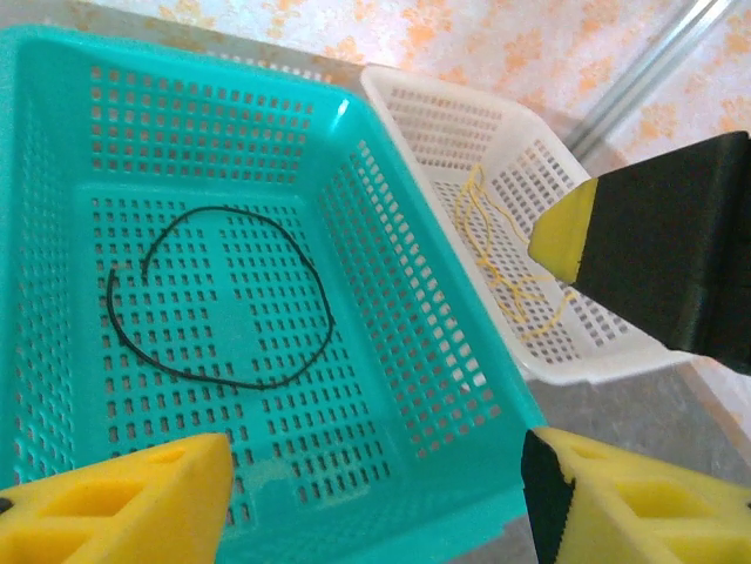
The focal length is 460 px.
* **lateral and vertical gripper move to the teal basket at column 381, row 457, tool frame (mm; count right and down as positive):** (5, 177)
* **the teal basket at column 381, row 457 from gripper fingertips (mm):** 243
